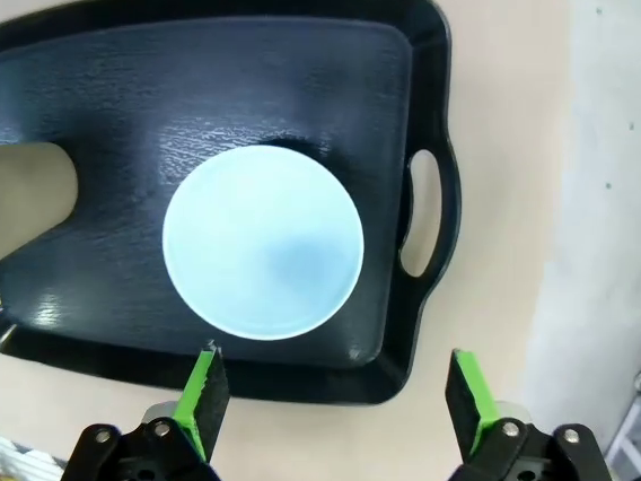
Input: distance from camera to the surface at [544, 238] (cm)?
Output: 28.5 centimeters
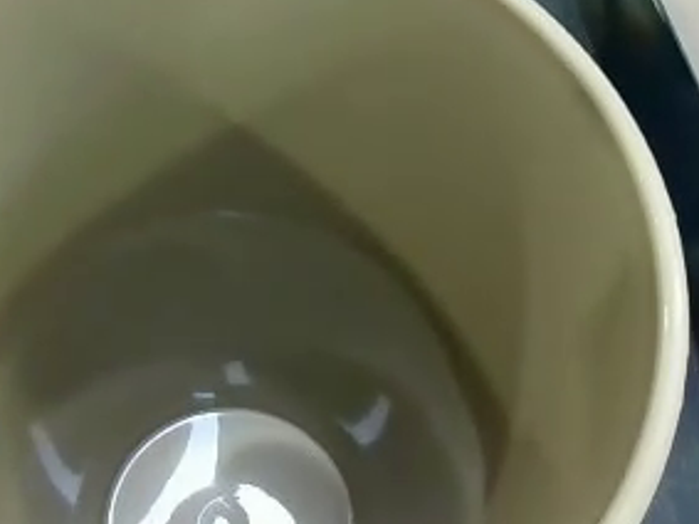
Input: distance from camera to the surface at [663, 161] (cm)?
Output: 28.5 centimeters
